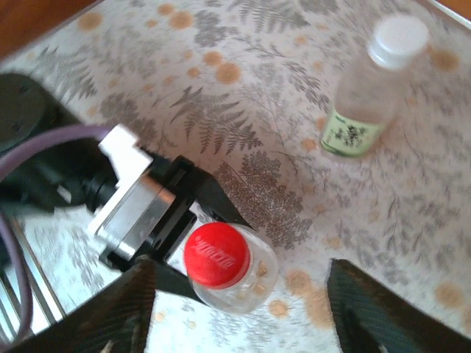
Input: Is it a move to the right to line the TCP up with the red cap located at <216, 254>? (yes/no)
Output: No.
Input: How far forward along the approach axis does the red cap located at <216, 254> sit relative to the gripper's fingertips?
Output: ~3.0 centimetres.
